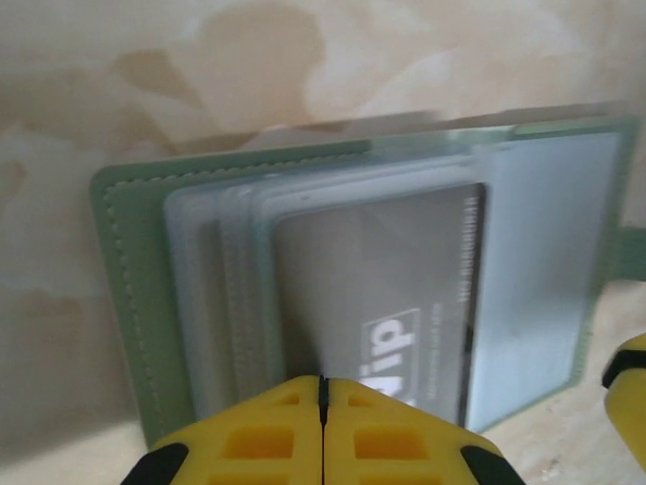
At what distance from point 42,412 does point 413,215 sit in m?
0.09

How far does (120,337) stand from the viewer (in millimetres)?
86

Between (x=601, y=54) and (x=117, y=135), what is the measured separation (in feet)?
0.45

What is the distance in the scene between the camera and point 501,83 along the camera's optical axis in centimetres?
11.3

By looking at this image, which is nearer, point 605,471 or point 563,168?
point 563,168

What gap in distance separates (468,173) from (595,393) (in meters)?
0.15

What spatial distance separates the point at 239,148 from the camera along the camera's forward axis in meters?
0.09

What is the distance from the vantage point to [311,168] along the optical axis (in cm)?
9.0

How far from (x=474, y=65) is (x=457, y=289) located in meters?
0.06

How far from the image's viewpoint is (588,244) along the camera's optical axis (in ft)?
0.48

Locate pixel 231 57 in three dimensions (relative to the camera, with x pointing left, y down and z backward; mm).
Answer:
(17, -35, -80)

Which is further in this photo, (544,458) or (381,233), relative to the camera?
(544,458)

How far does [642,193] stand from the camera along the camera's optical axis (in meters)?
0.16

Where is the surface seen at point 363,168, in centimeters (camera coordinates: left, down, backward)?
(-0.8, -1.5, -8.9)

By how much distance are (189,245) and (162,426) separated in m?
0.04

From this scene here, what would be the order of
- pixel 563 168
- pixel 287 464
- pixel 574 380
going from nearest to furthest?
1. pixel 287 464
2. pixel 563 168
3. pixel 574 380

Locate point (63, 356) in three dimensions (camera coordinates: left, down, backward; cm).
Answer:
(5.0, 2.2, -8.2)

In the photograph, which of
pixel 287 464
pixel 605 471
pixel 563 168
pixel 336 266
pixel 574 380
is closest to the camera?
pixel 287 464

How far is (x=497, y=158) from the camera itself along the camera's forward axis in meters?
0.11

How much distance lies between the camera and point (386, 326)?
0.10 meters

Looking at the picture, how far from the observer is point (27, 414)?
8.2 cm

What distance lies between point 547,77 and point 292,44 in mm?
78

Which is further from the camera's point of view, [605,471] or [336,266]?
[605,471]
